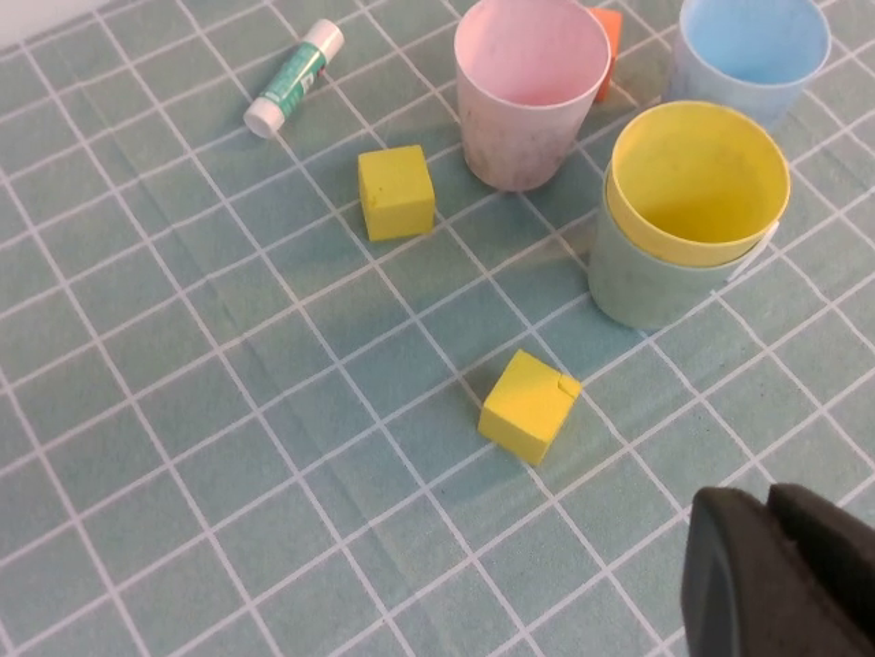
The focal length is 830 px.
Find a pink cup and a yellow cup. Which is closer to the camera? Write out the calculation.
Pink cup: at (532, 85), depth ≈ 46.5 cm
Yellow cup: at (697, 179), depth ≈ 41.6 cm
Compare the depths: 41.6 < 46.5
Closer: yellow cup
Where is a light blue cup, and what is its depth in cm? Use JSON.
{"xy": [752, 47], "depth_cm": 46.1}
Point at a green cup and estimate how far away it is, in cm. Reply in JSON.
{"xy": [650, 281], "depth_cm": 38.2}
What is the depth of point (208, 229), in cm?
45.8
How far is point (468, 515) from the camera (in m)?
0.397
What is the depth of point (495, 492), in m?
0.402
